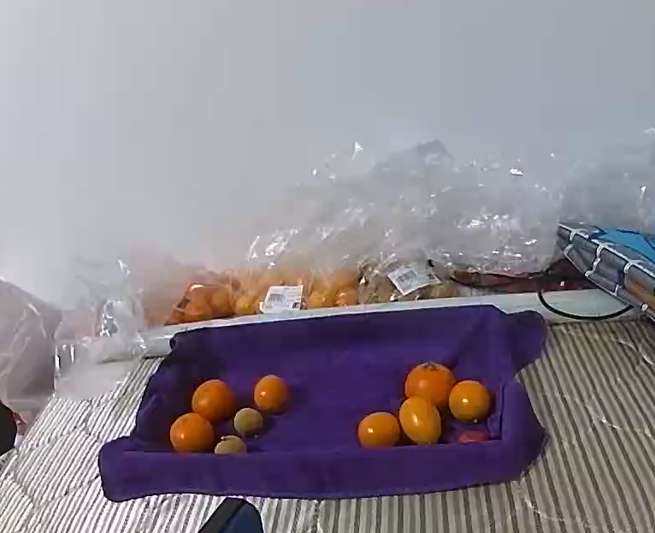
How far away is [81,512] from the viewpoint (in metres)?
0.41

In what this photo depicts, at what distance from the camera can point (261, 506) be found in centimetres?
37.7

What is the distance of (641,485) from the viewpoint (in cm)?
29.9

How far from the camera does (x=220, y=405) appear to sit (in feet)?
1.56

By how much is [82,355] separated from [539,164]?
0.57 metres

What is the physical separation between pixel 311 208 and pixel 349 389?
0.949 feet

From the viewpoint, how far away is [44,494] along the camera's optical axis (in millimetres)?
443

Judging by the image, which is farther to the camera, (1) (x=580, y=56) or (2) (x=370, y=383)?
(1) (x=580, y=56)

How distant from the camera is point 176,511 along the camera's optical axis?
1.284 ft

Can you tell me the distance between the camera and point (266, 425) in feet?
1.51

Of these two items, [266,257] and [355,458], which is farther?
[266,257]

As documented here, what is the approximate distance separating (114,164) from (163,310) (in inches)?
9.97

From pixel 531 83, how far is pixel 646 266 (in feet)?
0.97

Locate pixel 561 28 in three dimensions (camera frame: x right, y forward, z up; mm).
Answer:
(272, 578, 316)

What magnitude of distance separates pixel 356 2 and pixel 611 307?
47.7cm

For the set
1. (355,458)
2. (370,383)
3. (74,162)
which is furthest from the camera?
(74,162)

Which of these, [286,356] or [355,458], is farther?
[286,356]

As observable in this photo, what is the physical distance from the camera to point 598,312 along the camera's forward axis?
0.49 m

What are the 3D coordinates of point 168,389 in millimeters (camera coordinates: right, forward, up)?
(-162, 501, -114)

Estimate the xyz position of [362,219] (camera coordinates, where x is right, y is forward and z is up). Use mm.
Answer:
(43, 674, 60)

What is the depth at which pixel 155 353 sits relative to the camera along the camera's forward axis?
63.5 centimetres

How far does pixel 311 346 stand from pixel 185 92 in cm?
38.9

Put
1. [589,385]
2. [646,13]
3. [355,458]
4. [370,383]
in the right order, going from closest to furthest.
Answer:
[355,458] → [589,385] → [370,383] → [646,13]
